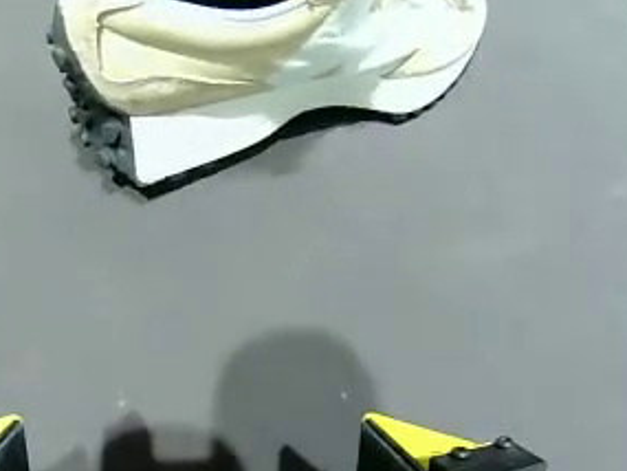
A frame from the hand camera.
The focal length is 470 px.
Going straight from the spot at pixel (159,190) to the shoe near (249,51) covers 0.086 m.
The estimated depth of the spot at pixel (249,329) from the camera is 0.206 m.
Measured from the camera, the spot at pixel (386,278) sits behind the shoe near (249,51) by 0.038 m.
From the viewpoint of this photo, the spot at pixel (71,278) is 0.200 m away.
